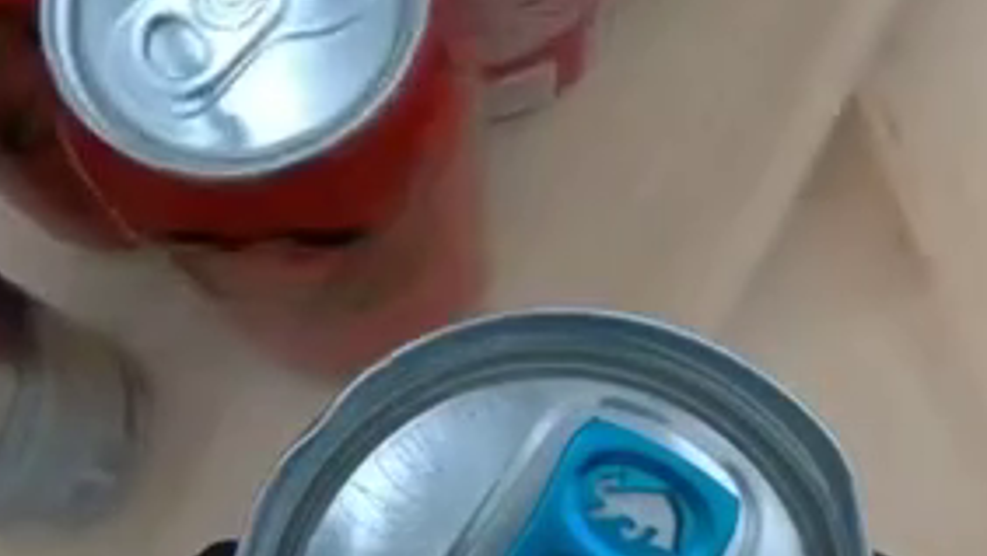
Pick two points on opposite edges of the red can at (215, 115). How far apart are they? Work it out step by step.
Actual size: about 5.3 cm
Edge pixels: (83, 163), (448, 31)
Apparent size = sqrt((448 - 83)^2 + (163 - 31)^2) = 388 px
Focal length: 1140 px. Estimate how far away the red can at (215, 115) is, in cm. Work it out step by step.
Depth = focal length * actual size / apparent size = 1140 * 5.3 / 388 = 15.6 cm
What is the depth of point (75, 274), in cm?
28.2
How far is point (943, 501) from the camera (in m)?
0.296
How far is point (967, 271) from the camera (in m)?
0.306
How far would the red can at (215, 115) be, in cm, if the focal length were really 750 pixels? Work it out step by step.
Depth = focal length * actual size / apparent size = 750 * 5.3 / 388 = 10.2 cm
